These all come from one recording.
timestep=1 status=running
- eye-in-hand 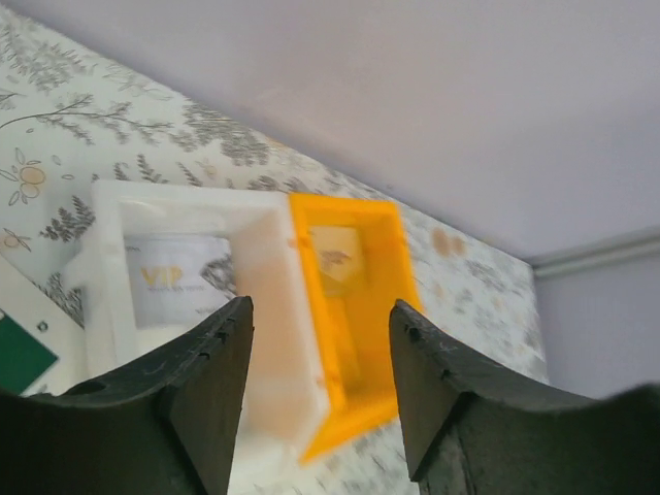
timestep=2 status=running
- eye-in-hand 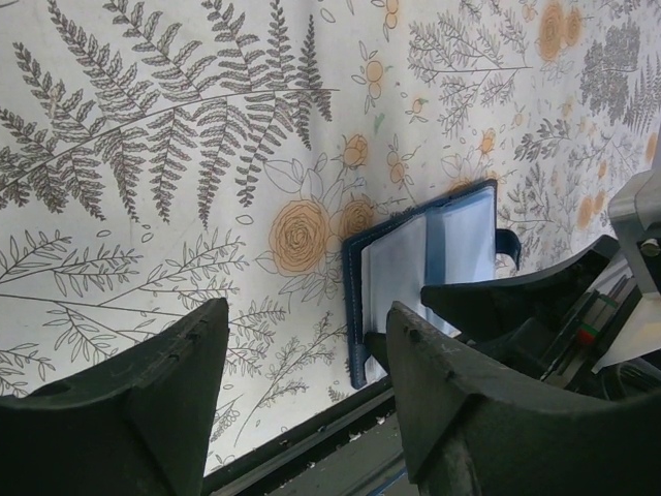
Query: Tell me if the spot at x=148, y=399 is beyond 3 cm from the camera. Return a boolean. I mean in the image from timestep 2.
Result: True
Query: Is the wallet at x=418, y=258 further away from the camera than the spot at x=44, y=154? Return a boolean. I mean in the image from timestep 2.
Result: True
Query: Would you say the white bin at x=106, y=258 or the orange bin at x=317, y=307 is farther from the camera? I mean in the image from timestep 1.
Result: The orange bin.
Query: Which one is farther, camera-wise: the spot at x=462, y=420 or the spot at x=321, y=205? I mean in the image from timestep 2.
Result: The spot at x=321, y=205.
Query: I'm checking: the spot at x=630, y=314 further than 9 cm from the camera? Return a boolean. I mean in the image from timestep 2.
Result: True
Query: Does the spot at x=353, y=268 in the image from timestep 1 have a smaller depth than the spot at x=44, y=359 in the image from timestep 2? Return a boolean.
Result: False
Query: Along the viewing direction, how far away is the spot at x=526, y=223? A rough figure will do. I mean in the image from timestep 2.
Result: 41 cm.
